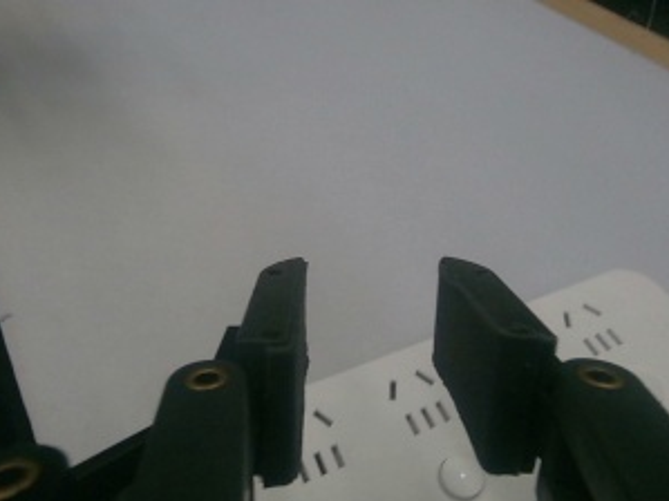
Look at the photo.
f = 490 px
Question: Give your best guess for how wide the round button near (x=459, y=470) is. (in cm)
Answer: approx. 1.5 cm

Question: The power strip near (x=394, y=481) — depth? (in cm)
Answer: approx. 16.1 cm

Question: What is the depth value of the round button near (x=459, y=470)? (in cm)
Answer: approx. 16.3 cm

